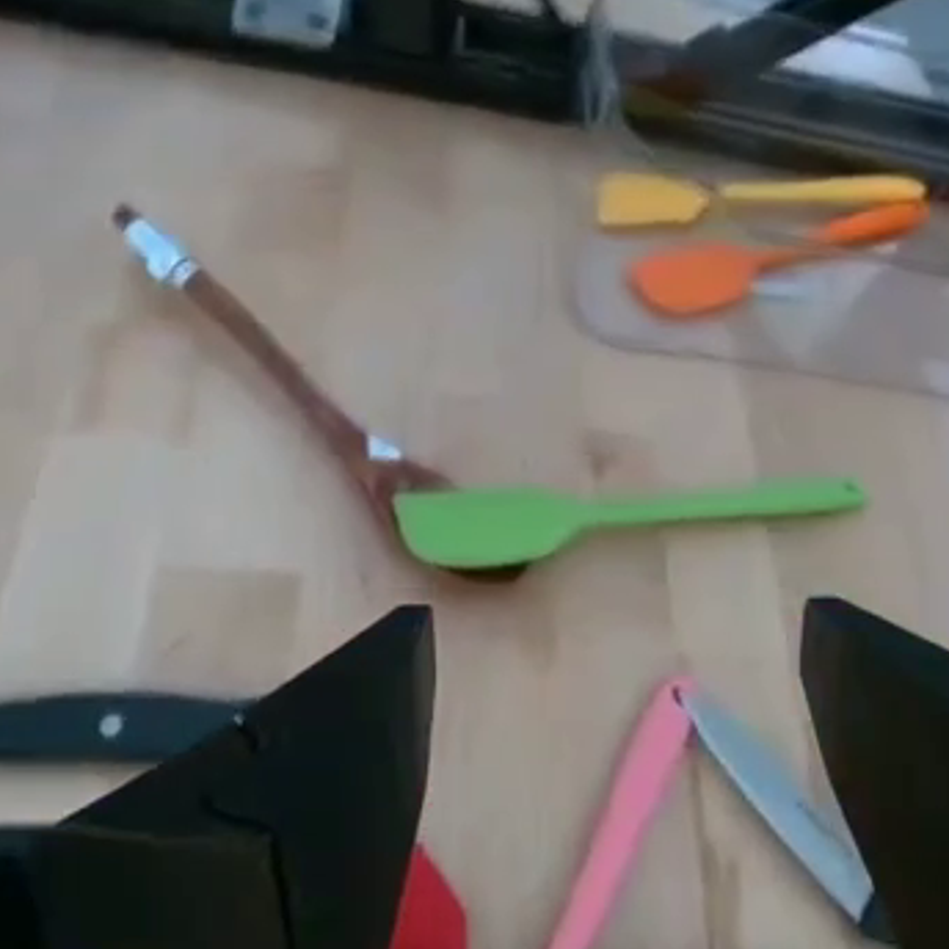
**In a mirror-image copy of the picture, is the green spatula at 602,511 farther right than the brown spoon at 285,368?**
No

**With left and right reversed by mistake, which of the brown spoon at 285,368 or the green spatula at 602,511 would be picked as 'the one on the right'?**
The brown spoon

